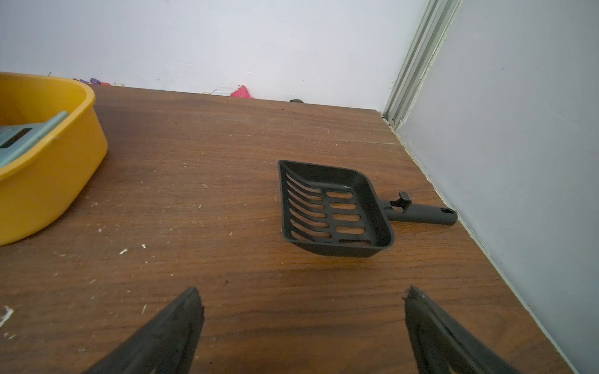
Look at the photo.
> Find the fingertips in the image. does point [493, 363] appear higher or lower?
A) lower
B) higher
A
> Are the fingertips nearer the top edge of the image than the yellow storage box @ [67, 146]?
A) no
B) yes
A
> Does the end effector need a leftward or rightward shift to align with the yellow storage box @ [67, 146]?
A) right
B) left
B
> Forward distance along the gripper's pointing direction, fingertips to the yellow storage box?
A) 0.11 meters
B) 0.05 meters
A
